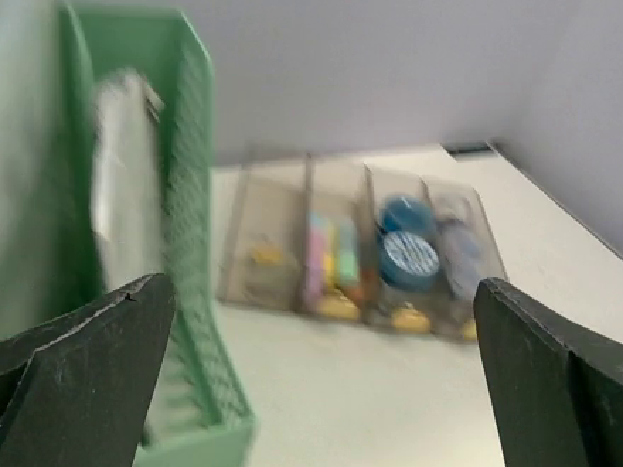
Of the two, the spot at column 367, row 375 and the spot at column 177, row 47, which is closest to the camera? spot at column 177, row 47
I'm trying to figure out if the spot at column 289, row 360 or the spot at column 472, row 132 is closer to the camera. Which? spot at column 289, row 360
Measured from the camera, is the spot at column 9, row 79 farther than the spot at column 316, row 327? No.
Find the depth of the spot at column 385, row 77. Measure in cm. 79.1
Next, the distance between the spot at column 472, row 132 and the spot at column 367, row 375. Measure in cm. 58.6
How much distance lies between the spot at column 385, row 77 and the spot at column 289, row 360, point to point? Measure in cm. 44.4
